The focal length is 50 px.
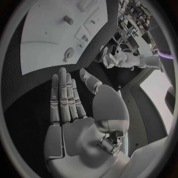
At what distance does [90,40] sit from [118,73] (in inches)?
113.21

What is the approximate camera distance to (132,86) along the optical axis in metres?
2.031

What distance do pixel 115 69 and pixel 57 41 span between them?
3012 mm

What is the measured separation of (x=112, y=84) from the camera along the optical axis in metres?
2.953

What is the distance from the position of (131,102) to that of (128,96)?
0.396 metres

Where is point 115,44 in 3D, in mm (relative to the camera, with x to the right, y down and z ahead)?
(761, -962, 1040)

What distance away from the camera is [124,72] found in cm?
229.9

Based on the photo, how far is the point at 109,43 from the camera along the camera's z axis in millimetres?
1006

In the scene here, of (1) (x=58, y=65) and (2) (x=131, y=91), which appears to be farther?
(2) (x=131, y=91)

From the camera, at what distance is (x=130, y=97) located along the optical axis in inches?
74.76

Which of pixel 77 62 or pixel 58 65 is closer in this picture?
pixel 58 65

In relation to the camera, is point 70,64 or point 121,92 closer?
point 70,64

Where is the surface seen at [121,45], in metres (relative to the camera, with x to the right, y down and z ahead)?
(0.895, -0.914, 0.935)

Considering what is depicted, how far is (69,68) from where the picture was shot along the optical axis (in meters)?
0.396

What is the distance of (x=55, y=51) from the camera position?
0.170 meters

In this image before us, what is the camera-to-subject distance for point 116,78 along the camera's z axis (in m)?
2.719

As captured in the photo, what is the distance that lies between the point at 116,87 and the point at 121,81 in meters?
0.465
